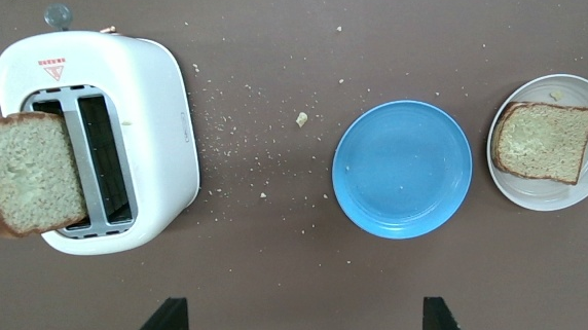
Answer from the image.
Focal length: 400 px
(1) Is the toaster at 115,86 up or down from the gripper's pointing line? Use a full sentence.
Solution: In the gripper's own frame, the vertical direction toward the toaster at 115,86 is up.
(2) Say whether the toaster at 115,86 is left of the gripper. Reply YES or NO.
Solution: YES
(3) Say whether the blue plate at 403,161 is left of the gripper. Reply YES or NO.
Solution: NO
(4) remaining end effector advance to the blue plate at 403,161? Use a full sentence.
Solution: Depth-wise, along the approach, the blue plate at 403,161 lies in front of the fingers by 40.9cm.
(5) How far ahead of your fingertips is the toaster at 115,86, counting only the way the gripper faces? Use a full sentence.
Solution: Counting only the direction the gripper points, the toaster at 115,86 is ahead of the jaw tips by 21.9cm.
